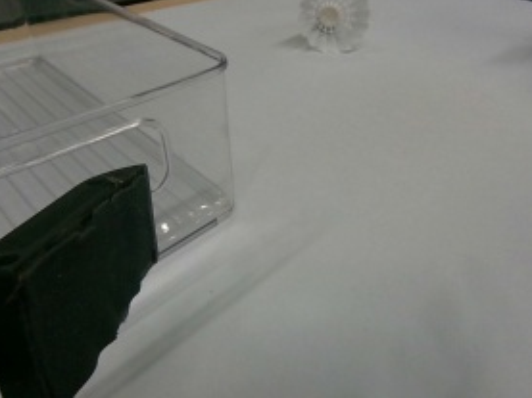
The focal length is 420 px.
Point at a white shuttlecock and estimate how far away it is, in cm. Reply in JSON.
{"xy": [337, 2], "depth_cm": 37.3}
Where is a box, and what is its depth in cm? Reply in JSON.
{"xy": [68, 93], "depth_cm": 28.7}
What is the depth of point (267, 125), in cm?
27.2
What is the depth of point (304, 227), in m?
0.202
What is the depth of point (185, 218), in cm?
18.3
